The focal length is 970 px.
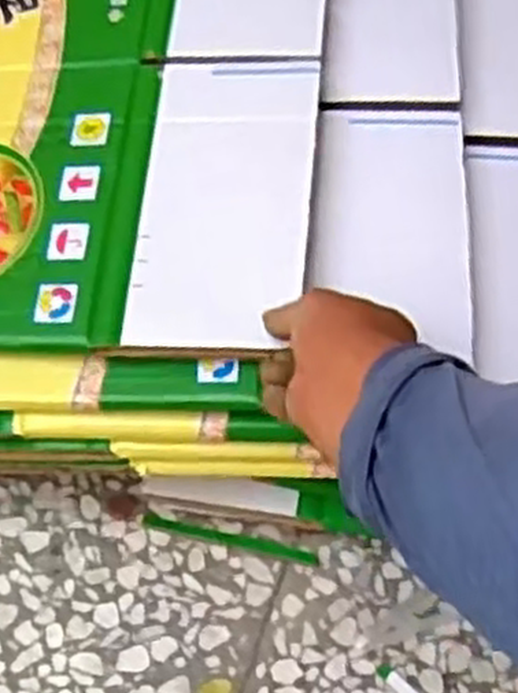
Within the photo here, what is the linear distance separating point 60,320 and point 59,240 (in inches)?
2.45

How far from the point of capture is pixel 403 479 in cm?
41.4

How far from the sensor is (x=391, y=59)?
734 mm

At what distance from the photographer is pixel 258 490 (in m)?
0.71

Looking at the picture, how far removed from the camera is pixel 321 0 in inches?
29.80

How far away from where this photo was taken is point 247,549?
69.6 centimetres

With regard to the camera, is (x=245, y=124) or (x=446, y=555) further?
(x=245, y=124)

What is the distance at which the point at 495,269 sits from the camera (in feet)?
2.21

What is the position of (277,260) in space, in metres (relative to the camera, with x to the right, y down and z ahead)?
(0.012, -0.056, 0.645)

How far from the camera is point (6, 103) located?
734 mm

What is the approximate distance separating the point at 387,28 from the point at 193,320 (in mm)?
284

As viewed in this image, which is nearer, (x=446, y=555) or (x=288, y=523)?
(x=446, y=555)

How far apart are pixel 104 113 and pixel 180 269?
0.487ft

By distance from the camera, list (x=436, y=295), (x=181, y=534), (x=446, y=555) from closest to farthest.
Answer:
(x=446, y=555) < (x=436, y=295) < (x=181, y=534)

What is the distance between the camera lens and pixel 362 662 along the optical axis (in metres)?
0.66

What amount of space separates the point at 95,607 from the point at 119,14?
17.51 inches

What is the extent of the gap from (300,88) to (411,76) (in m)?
0.09

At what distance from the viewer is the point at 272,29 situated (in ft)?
2.45

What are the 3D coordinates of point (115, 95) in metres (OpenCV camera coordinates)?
(-0.104, -0.180, 0.723)

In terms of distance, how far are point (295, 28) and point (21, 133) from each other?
0.22 metres

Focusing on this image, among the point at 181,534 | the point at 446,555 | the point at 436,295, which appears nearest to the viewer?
the point at 446,555

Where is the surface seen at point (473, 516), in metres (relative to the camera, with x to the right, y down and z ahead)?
(0.082, 0.065, 0.365)
